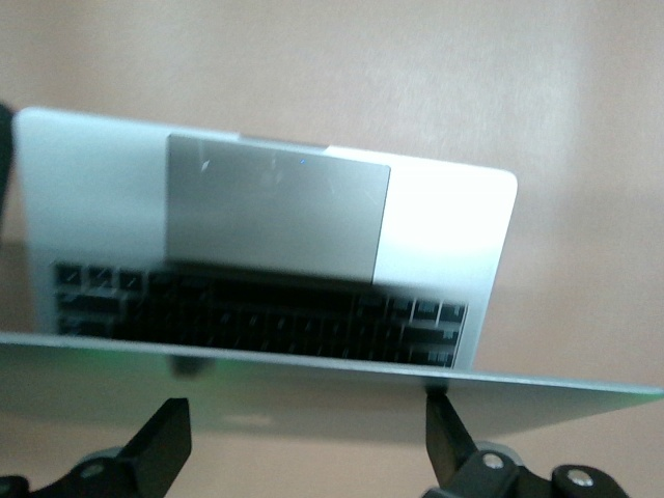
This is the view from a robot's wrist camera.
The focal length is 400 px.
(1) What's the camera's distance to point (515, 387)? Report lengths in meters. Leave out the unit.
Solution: 0.158
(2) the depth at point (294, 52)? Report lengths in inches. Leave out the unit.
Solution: 9.2
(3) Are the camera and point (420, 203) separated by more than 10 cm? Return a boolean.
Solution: True
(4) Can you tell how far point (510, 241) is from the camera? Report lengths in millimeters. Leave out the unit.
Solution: 275
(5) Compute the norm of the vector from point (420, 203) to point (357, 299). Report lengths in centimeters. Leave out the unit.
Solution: 7.6
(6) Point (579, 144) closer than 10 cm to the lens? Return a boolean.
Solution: False
